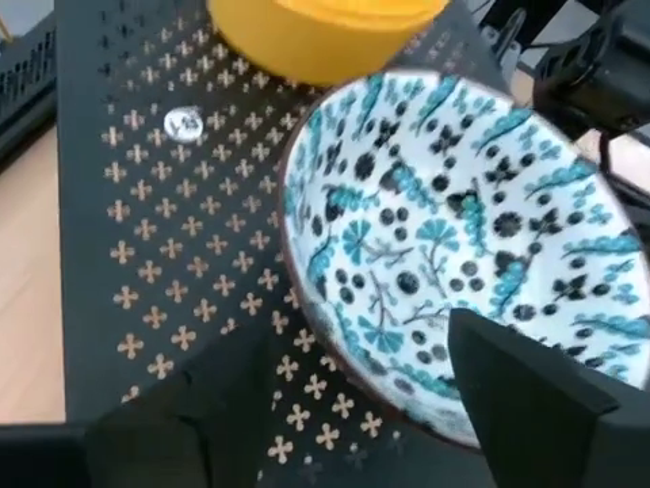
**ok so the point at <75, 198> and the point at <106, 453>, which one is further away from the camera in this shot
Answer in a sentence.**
Between the point at <75, 198> and the point at <106, 453>, the object deeper in the scene is the point at <75, 198>.

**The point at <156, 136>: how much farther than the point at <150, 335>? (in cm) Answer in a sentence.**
The difference in camera distance, the point at <156, 136> minus the point at <150, 335>, is 3.2 cm.

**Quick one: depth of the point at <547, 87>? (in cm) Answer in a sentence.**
The point at <547, 87> has a depth from the camera of 37.6 cm.

